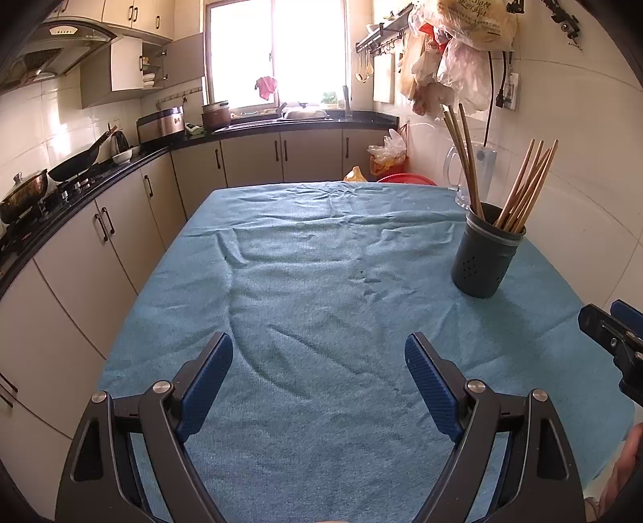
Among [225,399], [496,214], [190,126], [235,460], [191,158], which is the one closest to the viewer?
[235,460]

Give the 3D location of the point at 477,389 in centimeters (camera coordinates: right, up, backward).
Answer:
(5.4, -4.2, -6.5)

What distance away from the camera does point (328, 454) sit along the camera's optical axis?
0.478ft

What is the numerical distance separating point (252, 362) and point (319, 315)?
0.087 meters

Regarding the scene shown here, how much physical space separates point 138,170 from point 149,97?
113.8cm

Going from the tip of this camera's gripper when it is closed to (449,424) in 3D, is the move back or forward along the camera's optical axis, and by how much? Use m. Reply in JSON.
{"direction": "back", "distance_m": 0.069}

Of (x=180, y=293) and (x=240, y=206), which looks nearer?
(x=180, y=293)

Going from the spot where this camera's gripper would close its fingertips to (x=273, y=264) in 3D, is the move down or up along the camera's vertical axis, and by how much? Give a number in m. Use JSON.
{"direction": "up", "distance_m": 0.040}

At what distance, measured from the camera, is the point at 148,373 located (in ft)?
0.610

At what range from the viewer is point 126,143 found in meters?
1.152

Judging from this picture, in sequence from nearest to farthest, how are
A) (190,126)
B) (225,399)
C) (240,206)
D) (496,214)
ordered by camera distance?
(225,399)
(496,214)
(240,206)
(190,126)

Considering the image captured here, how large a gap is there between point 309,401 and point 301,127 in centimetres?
142.9

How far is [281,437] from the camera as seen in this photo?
0.156 metres

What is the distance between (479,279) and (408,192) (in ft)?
1.122

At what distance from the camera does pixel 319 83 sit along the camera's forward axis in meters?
1.556

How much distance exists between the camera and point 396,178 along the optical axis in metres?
0.969

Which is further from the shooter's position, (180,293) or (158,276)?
(158,276)

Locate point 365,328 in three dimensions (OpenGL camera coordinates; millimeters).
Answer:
(46, -61, -243)

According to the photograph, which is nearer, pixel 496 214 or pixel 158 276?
pixel 496 214

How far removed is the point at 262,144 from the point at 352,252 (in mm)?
1254

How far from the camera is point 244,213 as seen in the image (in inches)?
17.74

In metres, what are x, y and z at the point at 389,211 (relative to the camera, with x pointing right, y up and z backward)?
(0.135, 0.110, -0.457)

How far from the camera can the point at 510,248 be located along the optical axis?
22.0cm

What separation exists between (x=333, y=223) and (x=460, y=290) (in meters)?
0.228

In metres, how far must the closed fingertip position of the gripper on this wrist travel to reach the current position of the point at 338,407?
0.093

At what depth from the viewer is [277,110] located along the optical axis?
1.485m

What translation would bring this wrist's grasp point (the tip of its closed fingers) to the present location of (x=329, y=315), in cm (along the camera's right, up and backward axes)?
(1.0, -1.5, -12.7)
